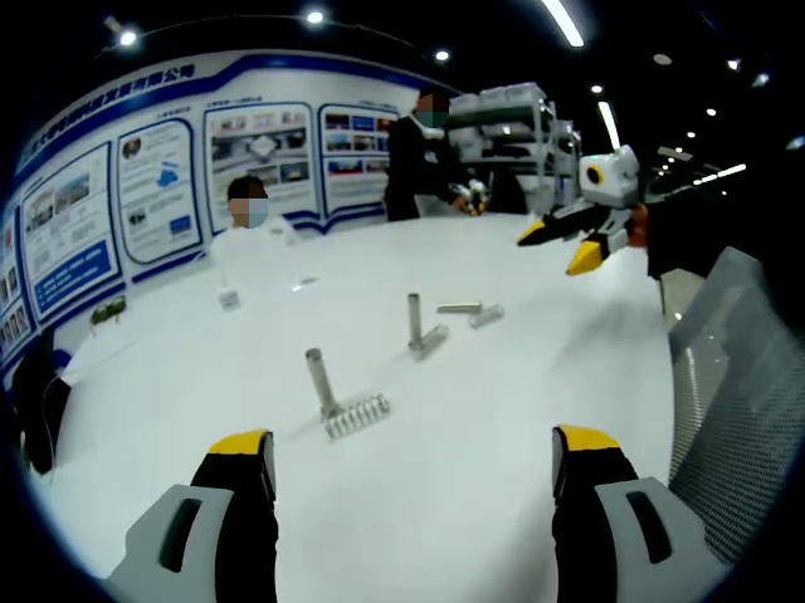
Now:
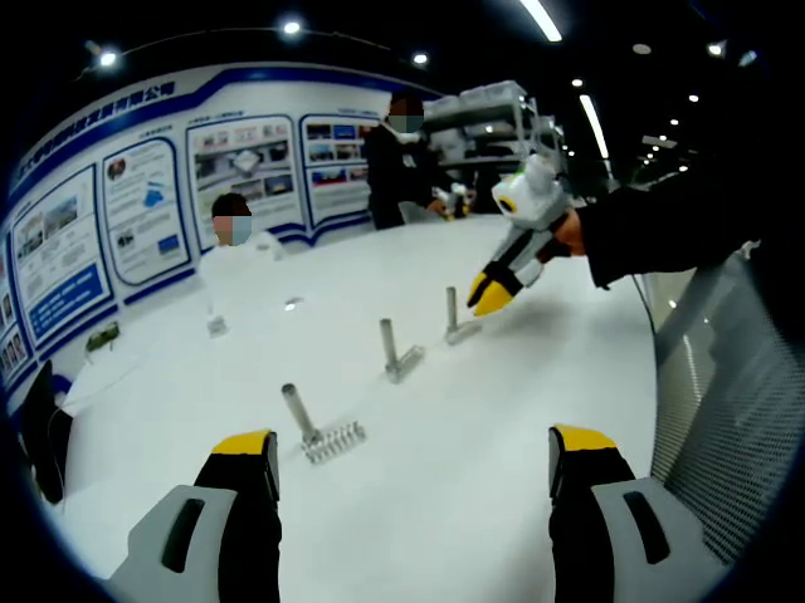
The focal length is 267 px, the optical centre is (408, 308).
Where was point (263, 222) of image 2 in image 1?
[278, 208]
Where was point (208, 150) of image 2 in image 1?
[225, 133]
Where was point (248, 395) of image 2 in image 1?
[261, 367]
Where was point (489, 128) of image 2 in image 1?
[507, 129]
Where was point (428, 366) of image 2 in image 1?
[451, 347]
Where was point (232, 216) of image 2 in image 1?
[248, 199]
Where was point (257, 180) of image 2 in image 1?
[273, 166]
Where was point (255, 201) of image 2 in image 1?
[270, 187]
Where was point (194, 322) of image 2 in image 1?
[204, 297]
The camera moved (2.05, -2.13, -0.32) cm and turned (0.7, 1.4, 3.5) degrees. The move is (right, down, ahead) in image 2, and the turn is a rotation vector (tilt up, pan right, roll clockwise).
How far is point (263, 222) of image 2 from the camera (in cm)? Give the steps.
Same point in image 1: (278, 208)
Lens distortion: too large to triangulate
Depth ≈ 188.1 cm
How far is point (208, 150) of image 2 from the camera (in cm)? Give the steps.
Same point in image 1: (225, 133)
Lens distortion: too large to triangulate
Depth ≈ 132.1 cm
